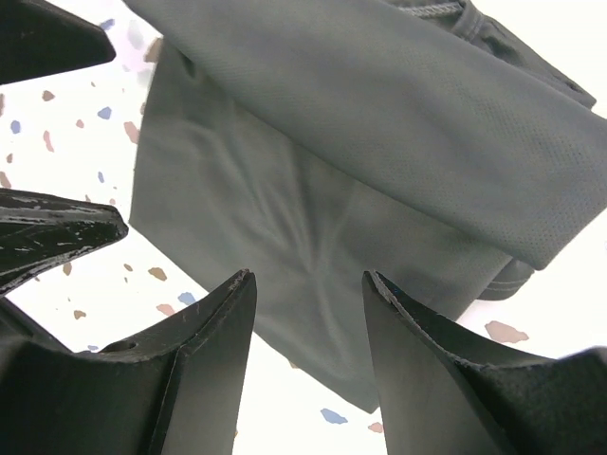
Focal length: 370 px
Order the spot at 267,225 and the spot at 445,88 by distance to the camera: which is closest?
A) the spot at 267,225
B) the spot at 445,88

B

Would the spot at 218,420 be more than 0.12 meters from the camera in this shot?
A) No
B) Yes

A

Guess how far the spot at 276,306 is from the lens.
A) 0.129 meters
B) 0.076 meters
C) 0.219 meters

C

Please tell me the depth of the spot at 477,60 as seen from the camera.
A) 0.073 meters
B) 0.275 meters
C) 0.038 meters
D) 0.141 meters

D

